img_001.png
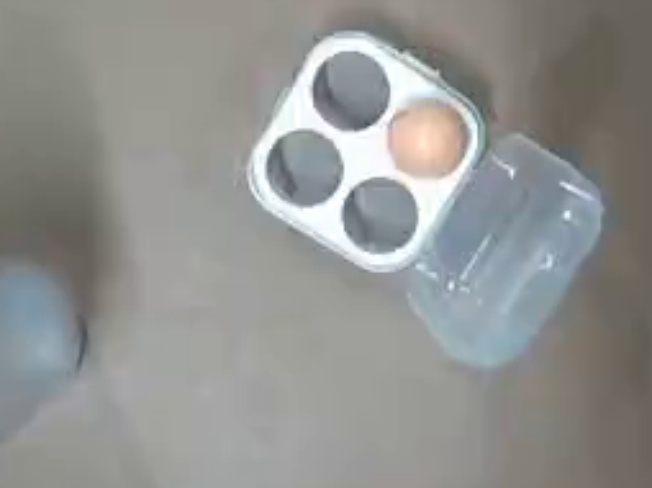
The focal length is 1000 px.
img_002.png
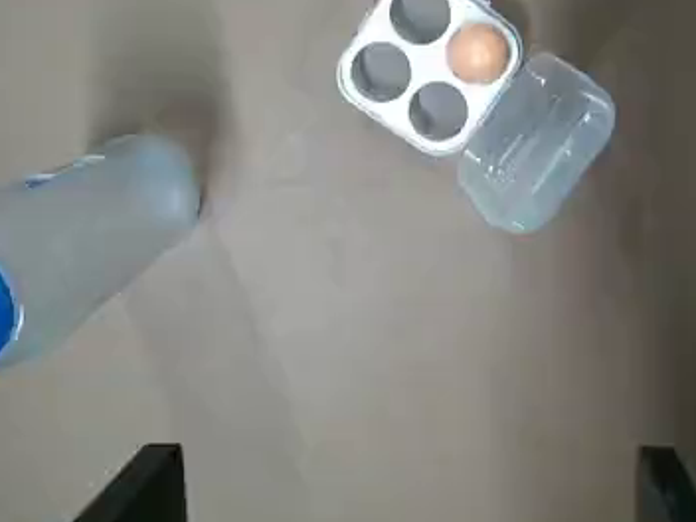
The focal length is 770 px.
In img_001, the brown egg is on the right.
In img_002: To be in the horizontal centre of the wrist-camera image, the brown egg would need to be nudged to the left.
